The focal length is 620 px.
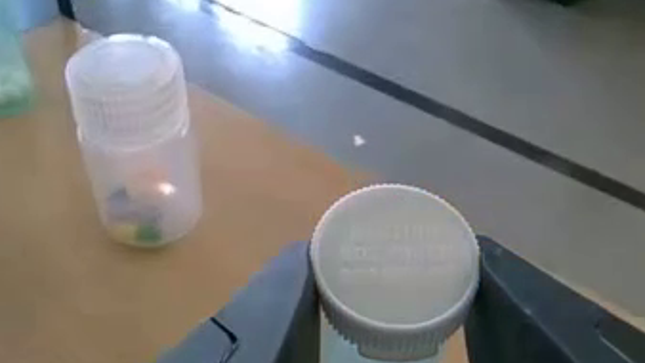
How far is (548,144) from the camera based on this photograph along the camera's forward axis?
1.781 m

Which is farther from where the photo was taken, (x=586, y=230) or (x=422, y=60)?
(x=422, y=60)

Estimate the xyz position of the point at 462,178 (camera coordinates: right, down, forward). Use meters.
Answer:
(0.380, -0.009, 1.660)

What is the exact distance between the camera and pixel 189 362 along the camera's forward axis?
65 millimetres

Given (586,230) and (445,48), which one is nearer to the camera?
(586,230)

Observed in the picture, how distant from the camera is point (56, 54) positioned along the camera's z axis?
0.927 feet

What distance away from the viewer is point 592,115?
189.1 centimetres

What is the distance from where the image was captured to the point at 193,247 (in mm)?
206

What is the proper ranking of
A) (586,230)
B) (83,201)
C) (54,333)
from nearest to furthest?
1. (54,333)
2. (83,201)
3. (586,230)

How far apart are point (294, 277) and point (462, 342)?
11.2 centimetres

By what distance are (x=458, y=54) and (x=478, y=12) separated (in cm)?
32.5

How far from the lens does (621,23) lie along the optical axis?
2.311 metres

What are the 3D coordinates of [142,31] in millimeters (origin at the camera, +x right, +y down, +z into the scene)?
(-629, -527, 2163)

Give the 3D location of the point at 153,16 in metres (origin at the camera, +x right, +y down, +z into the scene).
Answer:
(-0.613, -0.603, 2.245)

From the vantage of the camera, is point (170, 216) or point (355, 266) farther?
point (170, 216)

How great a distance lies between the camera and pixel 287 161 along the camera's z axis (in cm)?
23.9

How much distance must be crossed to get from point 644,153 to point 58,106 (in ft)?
6.006

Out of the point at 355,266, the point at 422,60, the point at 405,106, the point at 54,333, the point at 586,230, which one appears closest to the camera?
the point at 355,266

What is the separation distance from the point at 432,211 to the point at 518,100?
1943 millimetres

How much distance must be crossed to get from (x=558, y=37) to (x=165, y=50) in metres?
2.291

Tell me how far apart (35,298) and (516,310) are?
0.518ft

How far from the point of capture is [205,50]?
6.835 feet

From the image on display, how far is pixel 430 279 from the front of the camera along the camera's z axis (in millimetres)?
92
